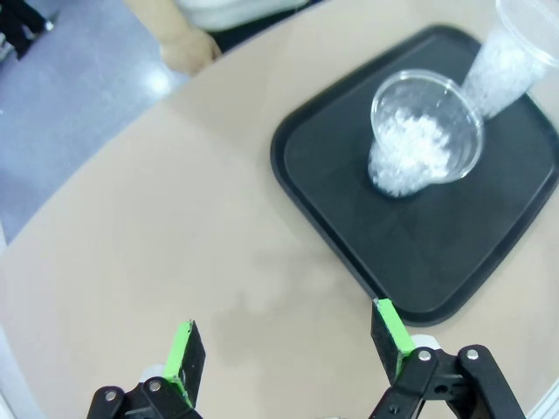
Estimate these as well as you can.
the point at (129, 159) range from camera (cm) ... 34.3
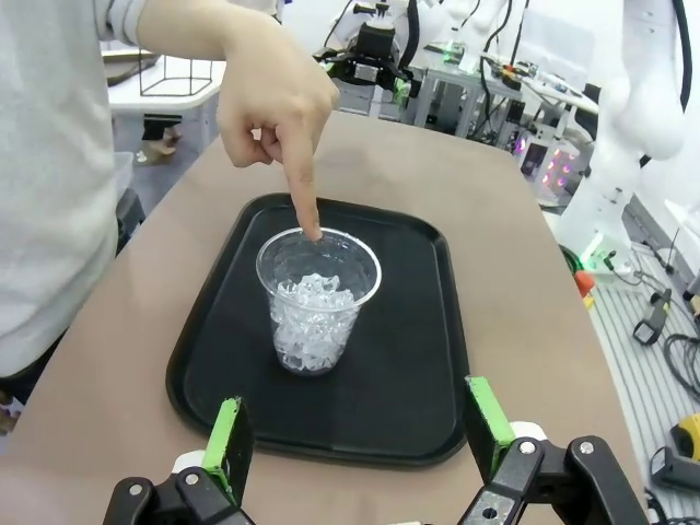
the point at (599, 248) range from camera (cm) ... 72.9
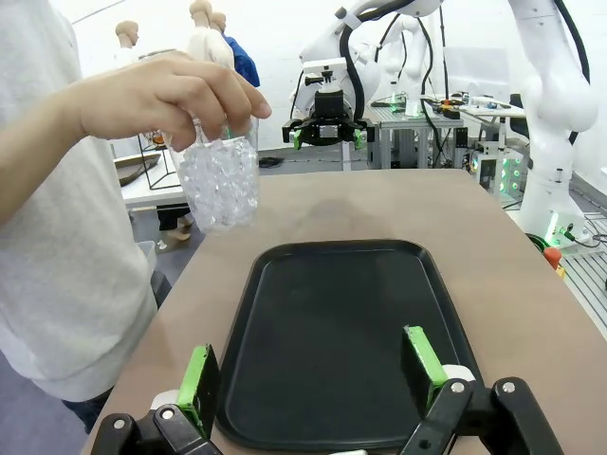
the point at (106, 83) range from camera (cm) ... 21.8
